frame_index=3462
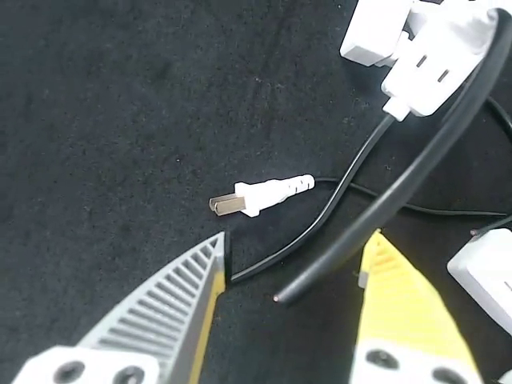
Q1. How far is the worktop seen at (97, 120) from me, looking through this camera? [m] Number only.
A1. 0.192

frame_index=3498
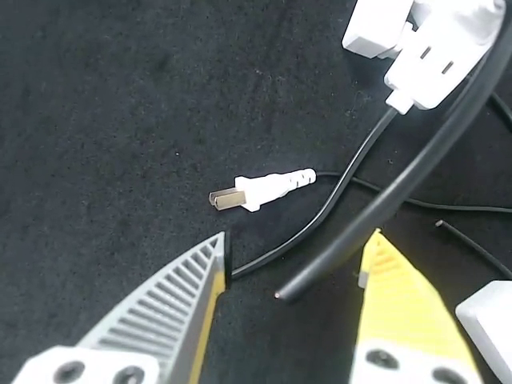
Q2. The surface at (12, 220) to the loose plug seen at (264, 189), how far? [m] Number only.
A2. 0.124

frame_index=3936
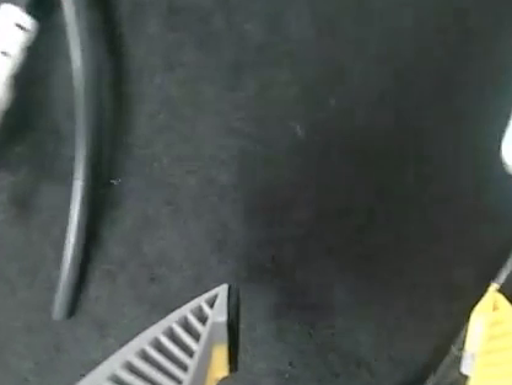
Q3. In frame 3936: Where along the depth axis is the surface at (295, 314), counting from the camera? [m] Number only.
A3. 0.133

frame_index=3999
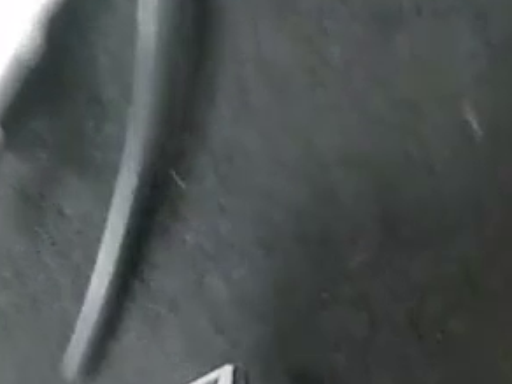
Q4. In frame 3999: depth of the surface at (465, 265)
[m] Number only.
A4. 0.121

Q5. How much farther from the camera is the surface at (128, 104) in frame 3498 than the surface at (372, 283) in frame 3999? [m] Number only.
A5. 0.067

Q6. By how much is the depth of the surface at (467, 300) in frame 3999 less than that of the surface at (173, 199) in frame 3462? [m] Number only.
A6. 0.064

